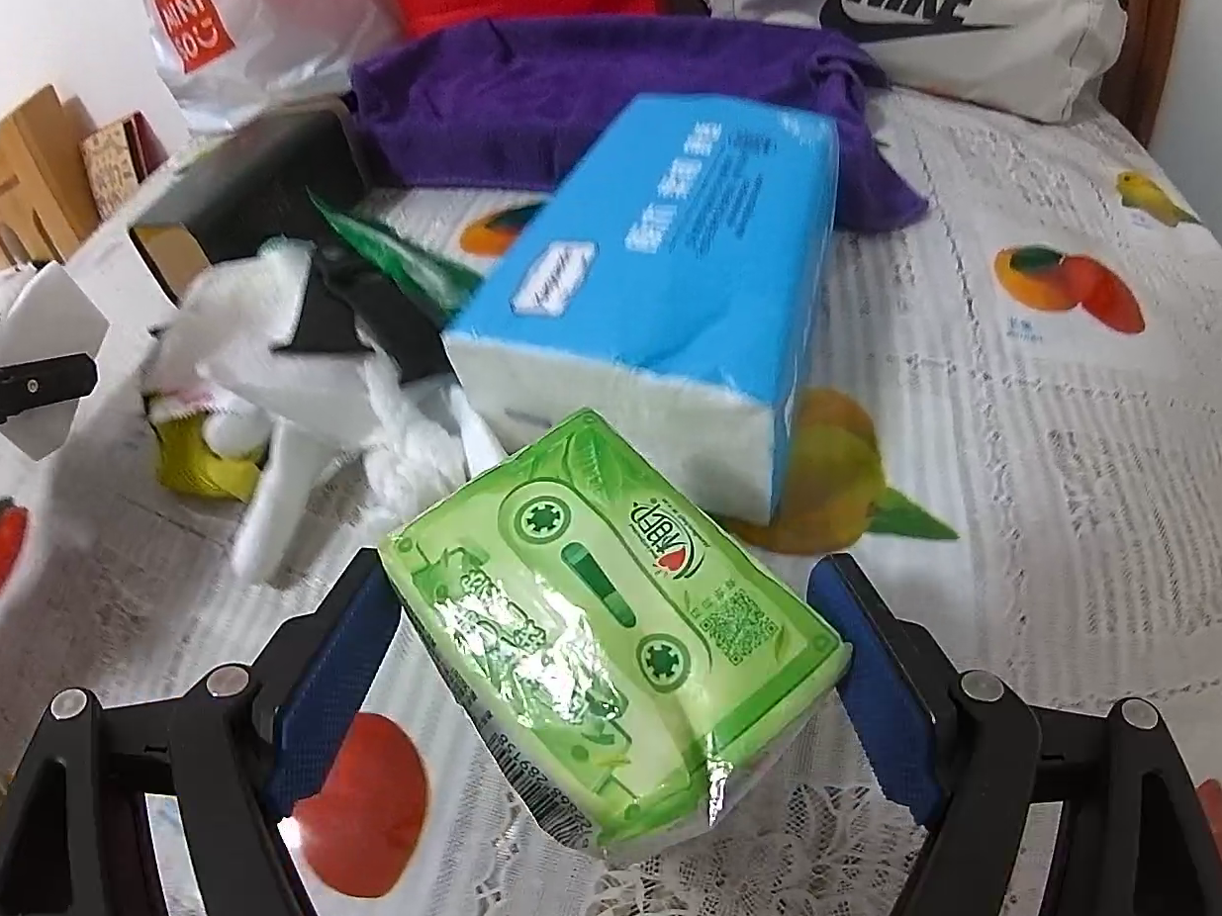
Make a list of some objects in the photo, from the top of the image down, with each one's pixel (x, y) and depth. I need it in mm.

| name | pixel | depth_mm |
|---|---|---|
| purple towel | [480, 103] | 384 |
| black box | [253, 187] | 247 |
| green plastic packet | [423, 273] | 209 |
| blue tissue pack | [668, 287] | 150 |
| white plush toy | [322, 412] | 168 |
| green plastic packet | [629, 669] | 90 |

